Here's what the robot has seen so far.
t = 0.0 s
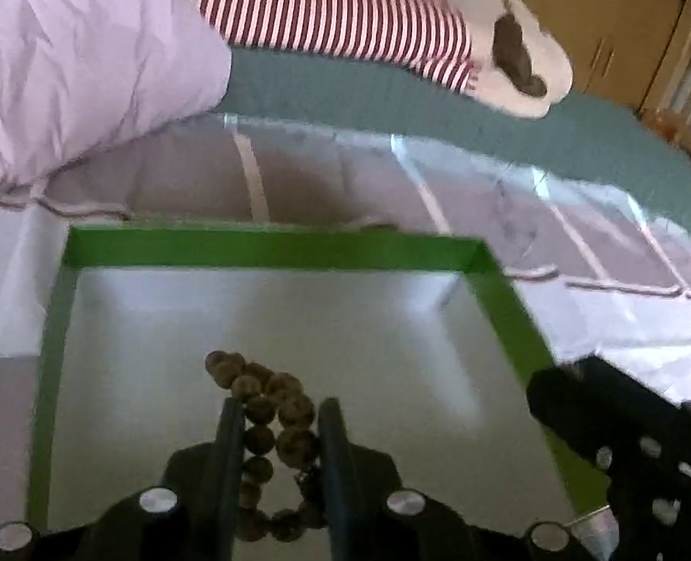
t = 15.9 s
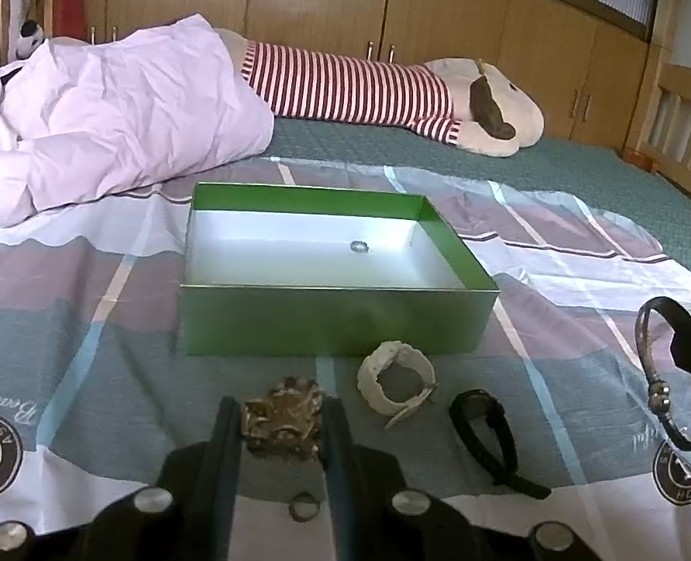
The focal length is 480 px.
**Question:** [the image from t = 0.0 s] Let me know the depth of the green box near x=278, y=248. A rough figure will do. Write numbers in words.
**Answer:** twenty-nine centimetres

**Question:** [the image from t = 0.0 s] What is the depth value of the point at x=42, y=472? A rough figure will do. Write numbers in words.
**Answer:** sixteen centimetres

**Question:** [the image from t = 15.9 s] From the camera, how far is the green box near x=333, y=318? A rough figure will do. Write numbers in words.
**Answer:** thirty-nine centimetres

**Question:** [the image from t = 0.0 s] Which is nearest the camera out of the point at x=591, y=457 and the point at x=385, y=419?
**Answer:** the point at x=591, y=457

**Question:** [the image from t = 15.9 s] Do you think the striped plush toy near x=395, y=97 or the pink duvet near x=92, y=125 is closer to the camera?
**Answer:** the pink duvet

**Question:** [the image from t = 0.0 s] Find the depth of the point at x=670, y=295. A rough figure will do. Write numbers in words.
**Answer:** fifty-one centimetres

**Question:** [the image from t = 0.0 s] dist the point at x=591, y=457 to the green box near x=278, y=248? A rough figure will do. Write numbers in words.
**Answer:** twenty-two centimetres

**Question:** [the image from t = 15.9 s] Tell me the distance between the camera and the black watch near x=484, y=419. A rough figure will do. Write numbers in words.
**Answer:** thirty-eight centimetres

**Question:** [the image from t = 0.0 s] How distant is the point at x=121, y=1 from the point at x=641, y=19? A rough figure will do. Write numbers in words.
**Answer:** one hundred forty-five centimetres

